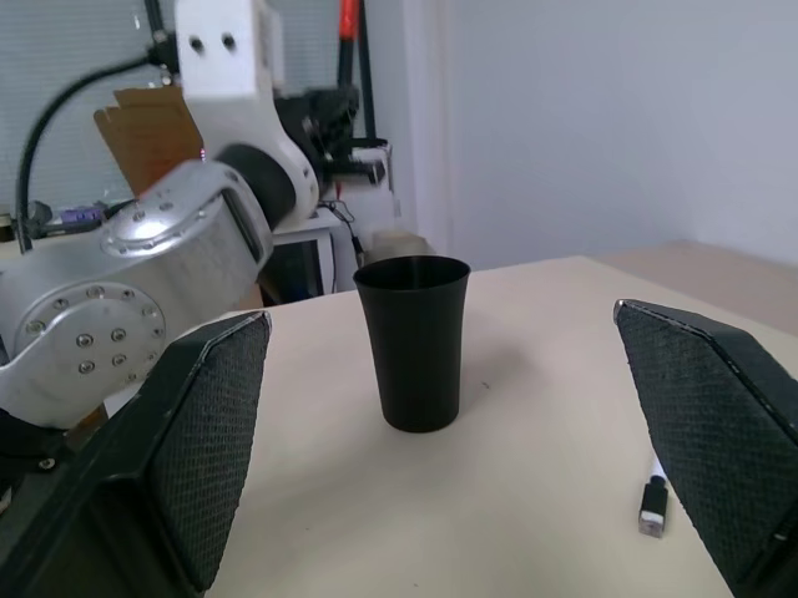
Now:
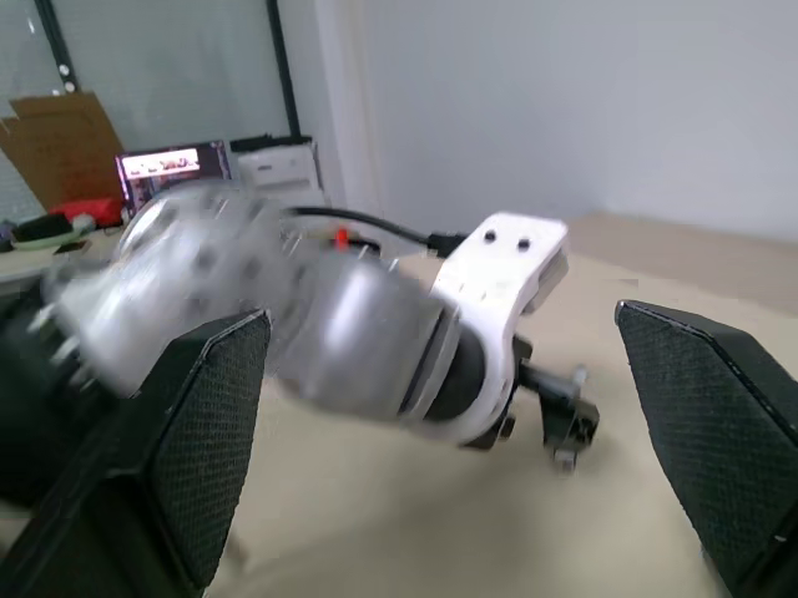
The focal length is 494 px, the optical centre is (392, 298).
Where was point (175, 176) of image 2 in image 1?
hidden
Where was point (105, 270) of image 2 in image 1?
moved
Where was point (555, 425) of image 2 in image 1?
moved
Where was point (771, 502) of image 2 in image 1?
on the gripper
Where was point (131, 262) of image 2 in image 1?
moved
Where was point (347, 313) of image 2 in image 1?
moved
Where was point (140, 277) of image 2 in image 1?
moved
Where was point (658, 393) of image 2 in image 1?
on the gripper
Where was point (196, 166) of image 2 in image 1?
hidden
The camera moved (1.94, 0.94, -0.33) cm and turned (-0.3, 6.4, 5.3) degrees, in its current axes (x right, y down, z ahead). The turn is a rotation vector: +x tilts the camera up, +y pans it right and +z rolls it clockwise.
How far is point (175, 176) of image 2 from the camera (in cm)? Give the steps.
Same point in image 1: hidden, so can't triangulate
Depth ≈ 137.7 cm
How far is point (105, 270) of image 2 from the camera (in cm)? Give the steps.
Same point in image 1: it moved, so can't triangulate
Depth ≈ 14.7 cm
